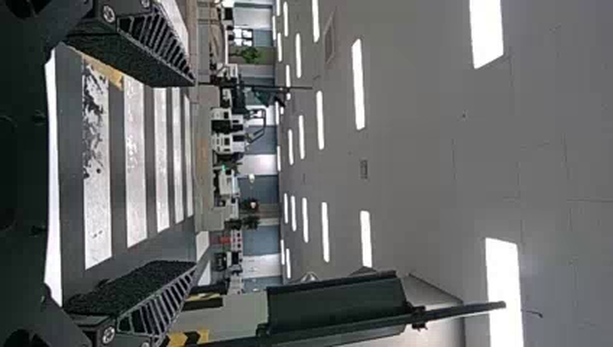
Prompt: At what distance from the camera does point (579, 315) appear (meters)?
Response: 1.56 m.

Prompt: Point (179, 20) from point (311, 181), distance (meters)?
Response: 4.47 m.

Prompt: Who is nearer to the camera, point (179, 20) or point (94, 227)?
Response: Point (94, 227).

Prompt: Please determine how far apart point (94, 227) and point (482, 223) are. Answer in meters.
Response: 2.77 m.

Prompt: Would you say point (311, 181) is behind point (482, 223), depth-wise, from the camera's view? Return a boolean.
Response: True

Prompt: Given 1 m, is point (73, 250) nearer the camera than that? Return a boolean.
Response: False

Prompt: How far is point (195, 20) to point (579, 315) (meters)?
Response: 7.09 m.

